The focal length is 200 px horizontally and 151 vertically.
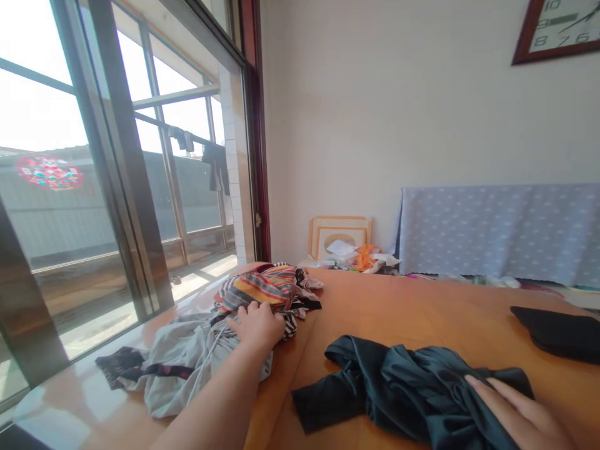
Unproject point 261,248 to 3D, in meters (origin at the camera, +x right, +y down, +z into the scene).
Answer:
(-0.309, 0.252, 1.555)

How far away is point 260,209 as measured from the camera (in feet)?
4.839

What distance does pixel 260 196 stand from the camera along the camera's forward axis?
4.798ft

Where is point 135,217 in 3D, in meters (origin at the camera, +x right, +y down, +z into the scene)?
(-0.575, -0.031, 0.677)

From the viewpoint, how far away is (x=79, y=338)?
149.1cm

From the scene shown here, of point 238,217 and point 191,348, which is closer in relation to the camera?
point 191,348

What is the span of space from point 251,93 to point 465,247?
1826mm

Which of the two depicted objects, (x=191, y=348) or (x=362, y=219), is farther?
(x=362, y=219)

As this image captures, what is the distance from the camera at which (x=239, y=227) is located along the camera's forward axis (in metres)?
1.630

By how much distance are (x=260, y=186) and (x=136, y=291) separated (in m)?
1.058

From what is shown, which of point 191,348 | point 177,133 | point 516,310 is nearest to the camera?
point 191,348

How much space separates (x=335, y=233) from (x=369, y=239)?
10.71 inches

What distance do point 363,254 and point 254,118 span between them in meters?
1.394

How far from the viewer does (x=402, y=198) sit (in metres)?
1.276

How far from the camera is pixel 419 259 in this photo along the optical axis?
1.339 metres

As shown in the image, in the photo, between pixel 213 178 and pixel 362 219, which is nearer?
pixel 362 219

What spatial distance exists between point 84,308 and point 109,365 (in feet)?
7.658

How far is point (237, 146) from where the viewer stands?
141.4cm

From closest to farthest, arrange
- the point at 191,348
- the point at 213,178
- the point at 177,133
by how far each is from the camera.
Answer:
the point at 191,348 < the point at 177,133 < the point at 213,178

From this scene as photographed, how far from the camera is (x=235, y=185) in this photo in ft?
4.929

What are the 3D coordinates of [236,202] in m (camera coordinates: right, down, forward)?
(-0.498, -0.225, 1.554)

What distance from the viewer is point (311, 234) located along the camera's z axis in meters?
1.686

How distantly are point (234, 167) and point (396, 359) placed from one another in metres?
1.540
